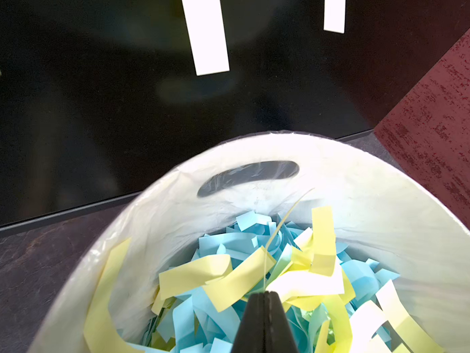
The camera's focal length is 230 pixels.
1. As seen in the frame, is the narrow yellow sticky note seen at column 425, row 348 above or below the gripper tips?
The narrow yellow sticky note seen at column 425, row 348 appears below the gripper tips in the frame.
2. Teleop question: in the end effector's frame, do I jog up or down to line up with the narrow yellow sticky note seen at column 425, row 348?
In the gripper's frame, pointing straight at the narrow yellow sticky note seen at column 425, row 348 requires the gripper to move down.
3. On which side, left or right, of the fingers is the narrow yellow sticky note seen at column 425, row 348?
Right for the narrow yellow sticky note seen at column 425, row 348.
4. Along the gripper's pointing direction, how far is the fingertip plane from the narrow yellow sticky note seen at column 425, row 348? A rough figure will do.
Approx. 4 centimetres.
